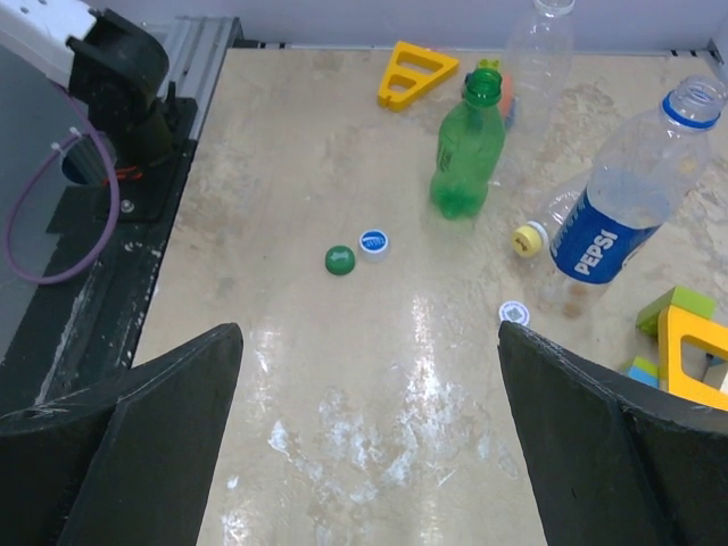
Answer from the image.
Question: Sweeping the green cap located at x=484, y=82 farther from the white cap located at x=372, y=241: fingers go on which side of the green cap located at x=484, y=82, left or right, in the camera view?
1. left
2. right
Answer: 1. left

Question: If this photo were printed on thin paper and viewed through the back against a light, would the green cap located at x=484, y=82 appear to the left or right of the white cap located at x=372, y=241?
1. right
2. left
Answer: 2. left

